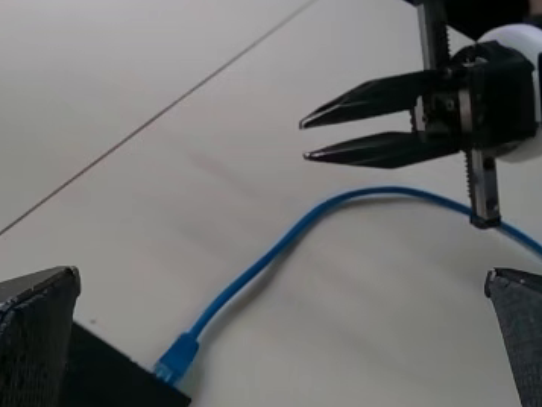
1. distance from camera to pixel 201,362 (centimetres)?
Somewhere near 23.8 cm.
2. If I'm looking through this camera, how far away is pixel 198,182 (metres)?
Close to 0.317 m.
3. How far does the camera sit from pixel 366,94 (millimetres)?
Roughly 285 mm from the viewpoint.
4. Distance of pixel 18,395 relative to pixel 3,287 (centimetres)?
I'd say 1.7 cm.
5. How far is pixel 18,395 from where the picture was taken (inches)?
About 2.8 in.
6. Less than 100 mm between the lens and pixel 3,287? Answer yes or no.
yes
